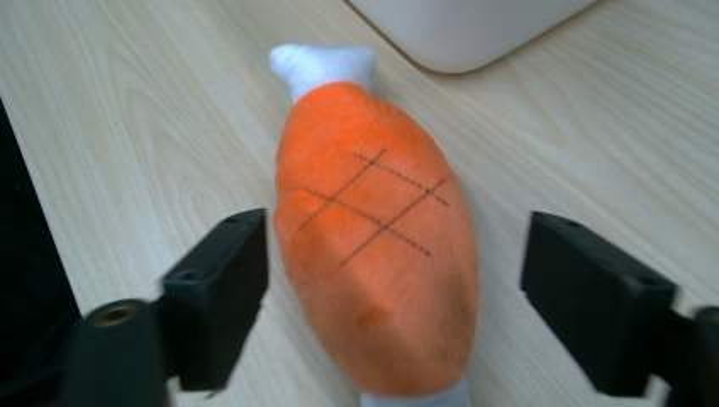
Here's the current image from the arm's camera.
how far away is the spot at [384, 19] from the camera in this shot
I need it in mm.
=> approx. 212 mm
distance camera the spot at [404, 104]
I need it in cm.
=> approx. 20.8 cm
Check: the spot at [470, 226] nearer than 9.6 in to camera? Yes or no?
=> yes
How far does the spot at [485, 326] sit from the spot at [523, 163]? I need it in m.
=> approx. 0.085 m
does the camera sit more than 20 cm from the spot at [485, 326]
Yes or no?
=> no
